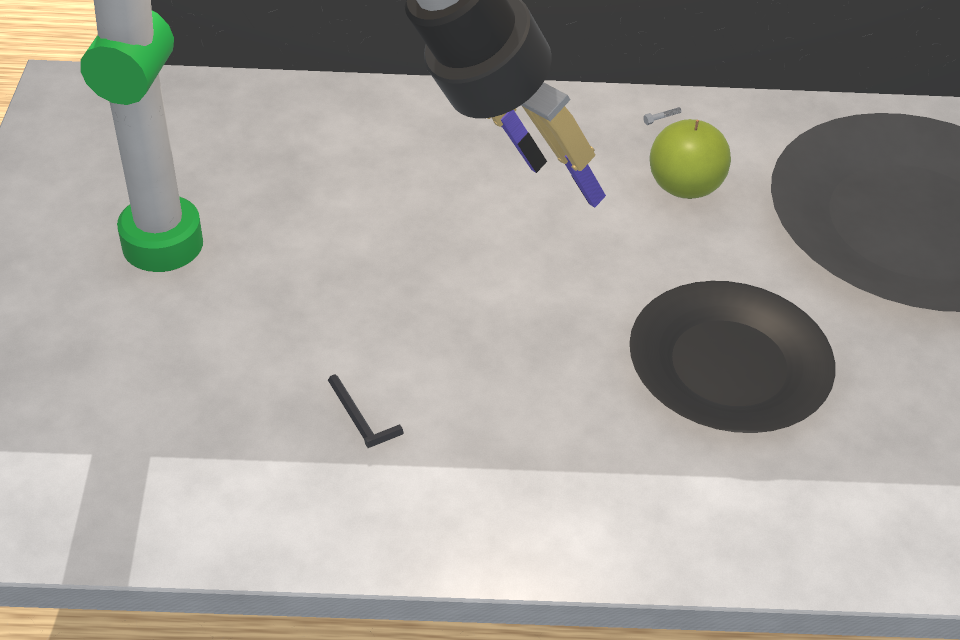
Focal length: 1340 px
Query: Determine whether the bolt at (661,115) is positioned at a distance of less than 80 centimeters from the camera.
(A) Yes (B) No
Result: (B)
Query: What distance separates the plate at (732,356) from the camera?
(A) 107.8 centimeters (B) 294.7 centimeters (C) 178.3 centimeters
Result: (A)
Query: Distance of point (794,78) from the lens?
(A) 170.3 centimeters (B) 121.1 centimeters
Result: (A)
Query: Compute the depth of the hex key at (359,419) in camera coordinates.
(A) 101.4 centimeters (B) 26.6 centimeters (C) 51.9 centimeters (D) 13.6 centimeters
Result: (A)
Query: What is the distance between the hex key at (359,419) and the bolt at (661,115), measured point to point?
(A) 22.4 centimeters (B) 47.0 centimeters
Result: (B)
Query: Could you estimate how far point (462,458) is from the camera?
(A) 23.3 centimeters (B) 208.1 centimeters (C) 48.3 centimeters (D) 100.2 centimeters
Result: (D)
